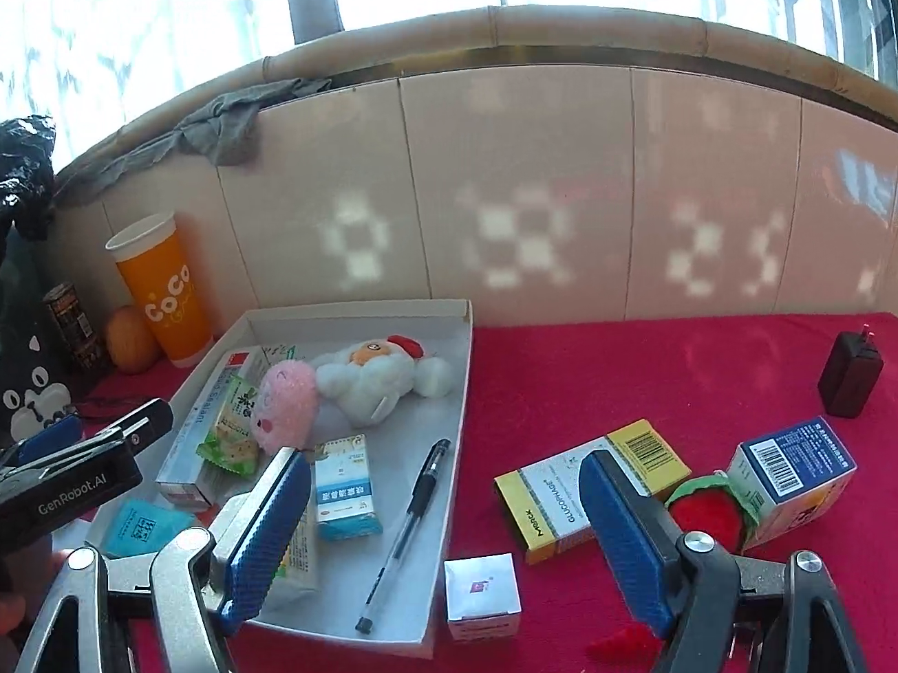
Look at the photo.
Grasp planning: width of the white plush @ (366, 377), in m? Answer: Looks like 0.053 m.
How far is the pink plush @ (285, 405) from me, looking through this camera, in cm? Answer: That's 28.0 cm.
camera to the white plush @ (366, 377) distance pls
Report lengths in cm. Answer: The depth is 29.2 cm.
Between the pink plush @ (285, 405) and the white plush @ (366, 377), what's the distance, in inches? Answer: Somewhere around 2.4 in.
